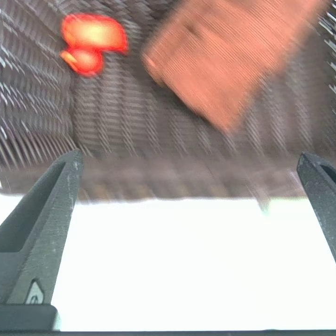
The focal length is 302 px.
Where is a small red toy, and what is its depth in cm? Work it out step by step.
Pixel: (95, 33)
Edges: (67, 44), (128, 45)
Size in the image = sqrt((128 - 67)**2 + (45 - 44)**2) = 61 px
Physical size ~ 5.4 cm
Distance from the camera = focal length * physical size / size in the image = 302 * 5.4 / 61 = 26.7 cm
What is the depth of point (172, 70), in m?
0.22
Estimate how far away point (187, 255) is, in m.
0.26
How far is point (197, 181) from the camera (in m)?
0.17
